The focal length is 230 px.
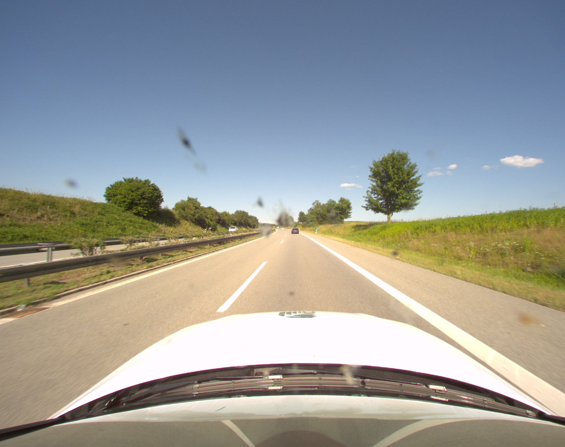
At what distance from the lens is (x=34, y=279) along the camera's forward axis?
6.26 meters

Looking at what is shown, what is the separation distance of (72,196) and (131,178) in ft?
40.3

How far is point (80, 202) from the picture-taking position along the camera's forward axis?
1221 inches

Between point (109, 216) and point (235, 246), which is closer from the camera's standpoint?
point (235, 246)

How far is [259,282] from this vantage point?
6.49 metres

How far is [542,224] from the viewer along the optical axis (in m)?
10.3

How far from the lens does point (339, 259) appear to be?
10700 millimetres

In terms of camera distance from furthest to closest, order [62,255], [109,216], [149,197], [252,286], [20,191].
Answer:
[149,197] > [109,216] > [20,191] > [62,255] > [252,286]

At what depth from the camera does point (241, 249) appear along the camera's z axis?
56.2 ft

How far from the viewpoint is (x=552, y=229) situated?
890 centimetres

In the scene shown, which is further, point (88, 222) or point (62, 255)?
point (88, 222)

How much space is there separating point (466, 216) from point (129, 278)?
2129 cm

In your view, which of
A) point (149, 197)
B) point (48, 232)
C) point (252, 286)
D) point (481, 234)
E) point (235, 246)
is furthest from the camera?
point (149, 197)

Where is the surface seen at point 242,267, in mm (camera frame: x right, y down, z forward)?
(-1545, 1730, 9019)

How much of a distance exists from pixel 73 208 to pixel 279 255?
30.3m

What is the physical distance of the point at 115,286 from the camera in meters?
6.51

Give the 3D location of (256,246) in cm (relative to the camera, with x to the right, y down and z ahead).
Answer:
(-210, 195, 1930)

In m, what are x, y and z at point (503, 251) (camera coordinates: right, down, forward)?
(9.80, 1.22, 9.48)

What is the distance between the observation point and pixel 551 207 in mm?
11386

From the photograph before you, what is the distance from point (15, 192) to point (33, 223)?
4.35 metres

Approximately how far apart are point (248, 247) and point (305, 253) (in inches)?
265

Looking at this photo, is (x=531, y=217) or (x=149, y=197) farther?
(x=149, y=197)

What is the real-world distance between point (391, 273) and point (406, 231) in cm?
1555
